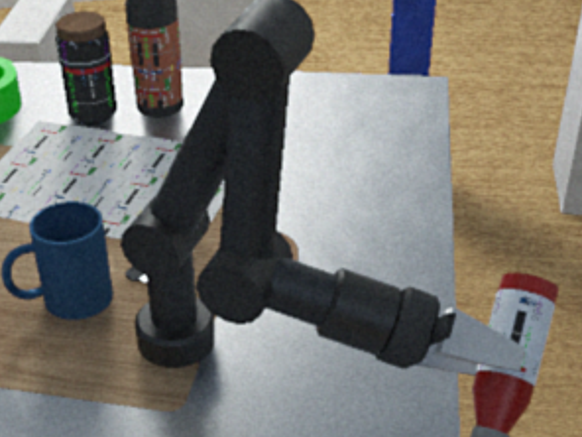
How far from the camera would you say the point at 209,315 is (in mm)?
957

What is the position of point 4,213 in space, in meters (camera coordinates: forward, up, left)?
(1.155, 0.006, 0.330)

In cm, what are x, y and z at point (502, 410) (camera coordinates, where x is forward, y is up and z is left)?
(80.6, -15.1, -16.7)

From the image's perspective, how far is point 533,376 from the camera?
81.9 cm

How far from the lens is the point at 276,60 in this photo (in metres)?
0.722

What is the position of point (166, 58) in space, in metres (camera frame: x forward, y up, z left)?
(1.288, 0.201, 0.158)

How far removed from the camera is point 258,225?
0.779 metres

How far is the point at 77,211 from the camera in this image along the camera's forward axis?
1.011 meters

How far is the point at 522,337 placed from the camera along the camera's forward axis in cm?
82.0

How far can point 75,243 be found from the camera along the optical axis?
953 millimetres

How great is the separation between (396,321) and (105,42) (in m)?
0.638

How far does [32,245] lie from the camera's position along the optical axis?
0.970 m

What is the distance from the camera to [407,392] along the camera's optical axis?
0.924 meters

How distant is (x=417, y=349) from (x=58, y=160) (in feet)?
2.037
